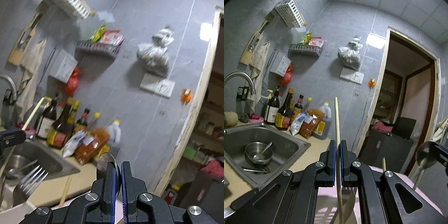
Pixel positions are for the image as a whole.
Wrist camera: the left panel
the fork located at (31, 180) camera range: 19 centimeters
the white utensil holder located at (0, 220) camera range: 12 centimeters
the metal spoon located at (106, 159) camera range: 12 centimeters
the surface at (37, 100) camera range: 83 centimeters
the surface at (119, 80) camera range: 89 centimeters
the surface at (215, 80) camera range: 178 centimeters
